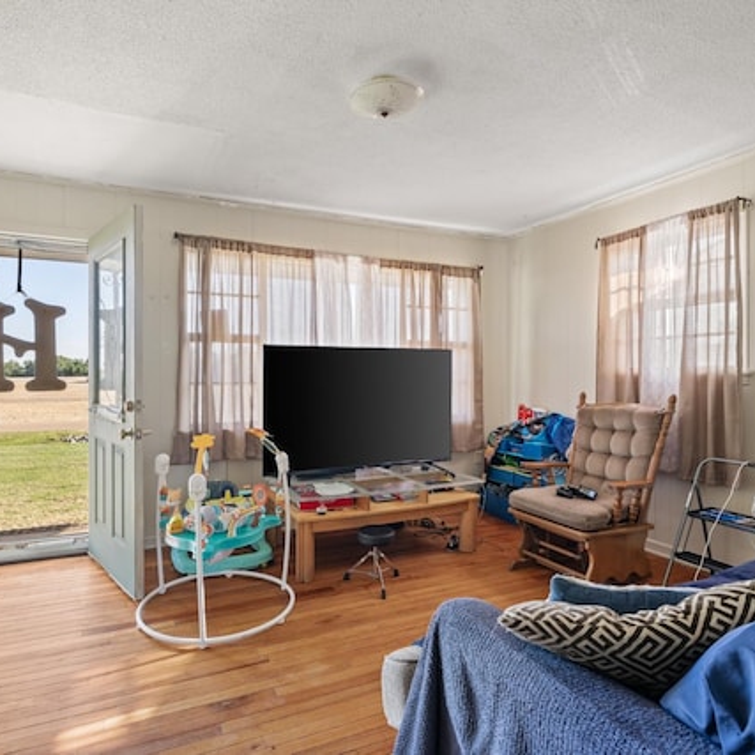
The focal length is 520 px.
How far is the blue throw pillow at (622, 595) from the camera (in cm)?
110.2
